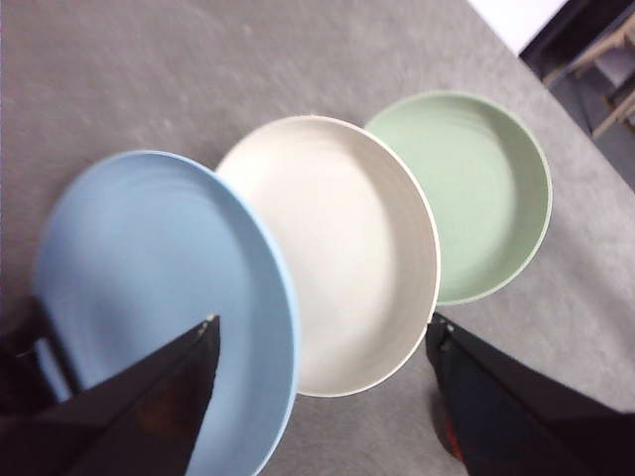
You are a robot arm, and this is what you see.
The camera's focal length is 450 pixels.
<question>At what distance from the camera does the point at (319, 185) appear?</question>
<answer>Approximately 0.336 m</answer>
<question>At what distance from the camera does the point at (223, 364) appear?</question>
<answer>Approximately 0.266 m</answer>
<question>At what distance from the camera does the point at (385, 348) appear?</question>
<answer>Approximately 0.304 m</answer>
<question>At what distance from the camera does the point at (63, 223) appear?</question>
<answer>Approximately 0.288 m</answer>
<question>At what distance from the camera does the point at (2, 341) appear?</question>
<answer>Approximately 0.289 m</answer>
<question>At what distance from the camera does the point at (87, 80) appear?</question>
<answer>Approximately 0.449 m</answer>
